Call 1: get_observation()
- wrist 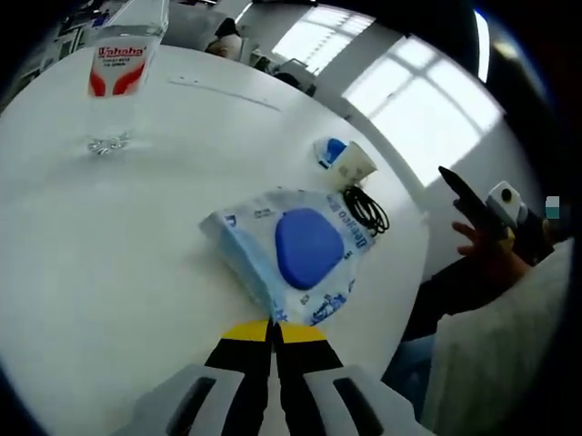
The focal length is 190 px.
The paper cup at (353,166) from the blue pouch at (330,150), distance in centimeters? 9.7 cm.
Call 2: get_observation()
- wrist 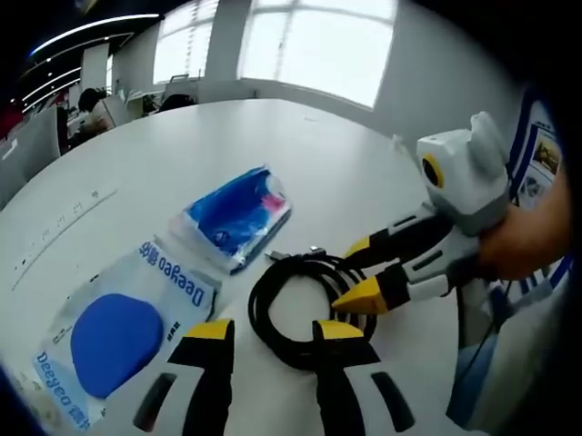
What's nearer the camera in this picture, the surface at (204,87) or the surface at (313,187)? The surface at (313,187).
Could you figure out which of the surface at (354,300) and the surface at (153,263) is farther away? The surface at (153,263).
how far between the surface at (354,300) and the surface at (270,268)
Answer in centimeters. 8.5 cm.
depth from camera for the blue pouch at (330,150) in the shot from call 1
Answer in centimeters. 39.1 cm.
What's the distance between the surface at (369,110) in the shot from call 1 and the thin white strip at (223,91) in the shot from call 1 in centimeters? 249.0 cm.
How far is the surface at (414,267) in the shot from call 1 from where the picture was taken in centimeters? 36.5 cm.
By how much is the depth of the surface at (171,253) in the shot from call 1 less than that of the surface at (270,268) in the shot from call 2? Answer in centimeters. 6.1 cm.
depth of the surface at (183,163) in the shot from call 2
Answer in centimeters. 31.1 cm.
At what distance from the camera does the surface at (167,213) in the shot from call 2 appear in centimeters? 21.9 cm.
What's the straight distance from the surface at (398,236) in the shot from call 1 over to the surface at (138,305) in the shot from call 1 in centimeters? 46.9 cm.
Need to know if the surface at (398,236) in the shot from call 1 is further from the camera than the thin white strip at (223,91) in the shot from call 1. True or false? True.
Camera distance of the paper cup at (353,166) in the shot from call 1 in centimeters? 31.8 cm.
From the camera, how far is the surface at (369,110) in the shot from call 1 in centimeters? 203.8 cm.
